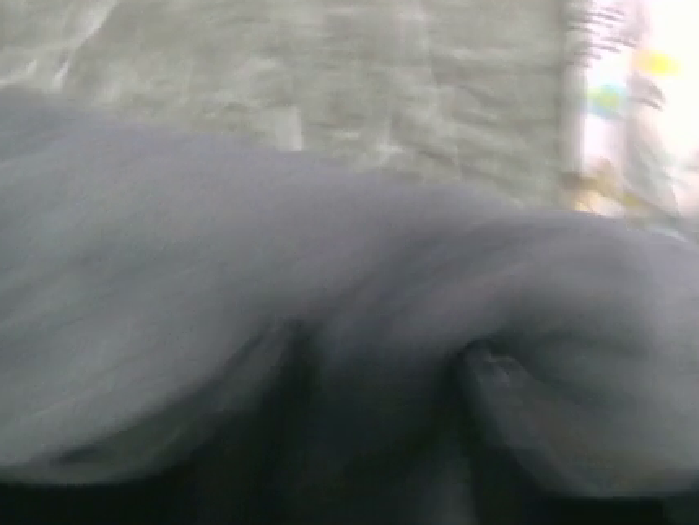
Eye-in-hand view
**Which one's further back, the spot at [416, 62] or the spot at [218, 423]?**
the spot at [416, 62]

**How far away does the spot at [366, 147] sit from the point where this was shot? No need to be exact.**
434 millimeters

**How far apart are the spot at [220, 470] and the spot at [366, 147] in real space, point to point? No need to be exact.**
366 millimeters

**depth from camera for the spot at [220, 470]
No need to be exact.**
85 millimeters

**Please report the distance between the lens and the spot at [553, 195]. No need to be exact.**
460 millimeters

